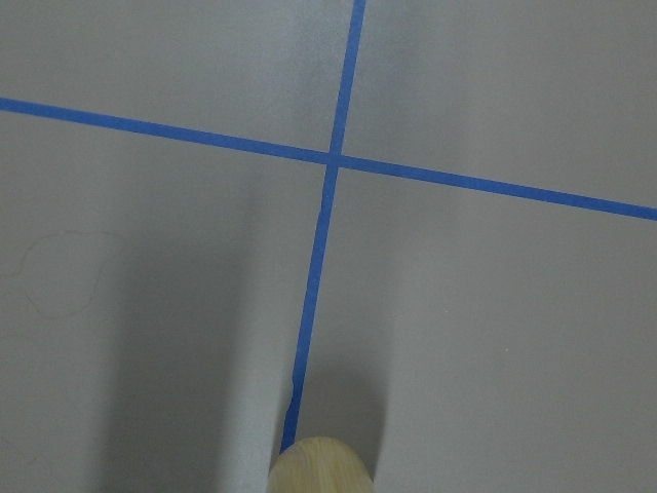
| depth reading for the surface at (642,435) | 39.0 centimetres |
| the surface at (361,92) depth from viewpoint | 39.9 centimetres |
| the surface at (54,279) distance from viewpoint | 37.3 centimetres |
